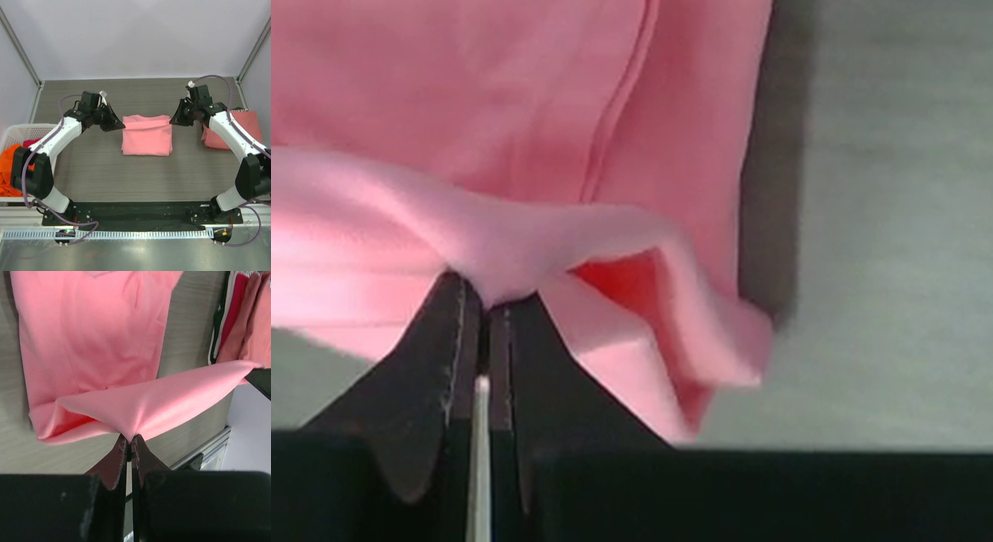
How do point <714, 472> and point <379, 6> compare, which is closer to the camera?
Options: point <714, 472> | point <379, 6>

point <714, 472>

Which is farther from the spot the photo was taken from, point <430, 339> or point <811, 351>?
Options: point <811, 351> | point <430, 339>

point <811, 351>

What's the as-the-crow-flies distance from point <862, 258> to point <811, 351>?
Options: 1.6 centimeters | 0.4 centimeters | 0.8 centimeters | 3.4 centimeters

3.4 centimeters

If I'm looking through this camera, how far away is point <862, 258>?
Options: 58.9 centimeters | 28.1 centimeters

28.1 centimeters

